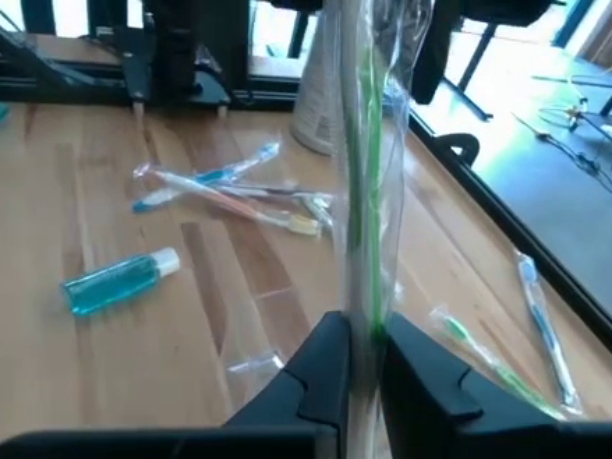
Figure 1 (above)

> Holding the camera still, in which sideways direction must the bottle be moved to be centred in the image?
right
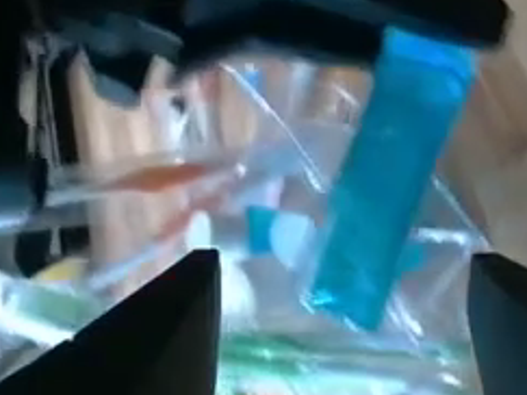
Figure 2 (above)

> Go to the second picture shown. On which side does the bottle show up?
right
